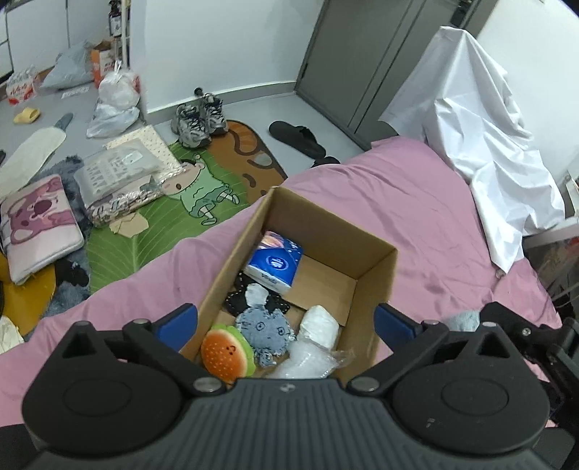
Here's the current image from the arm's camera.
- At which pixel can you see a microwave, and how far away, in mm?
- No microwave in view, so I can't say.
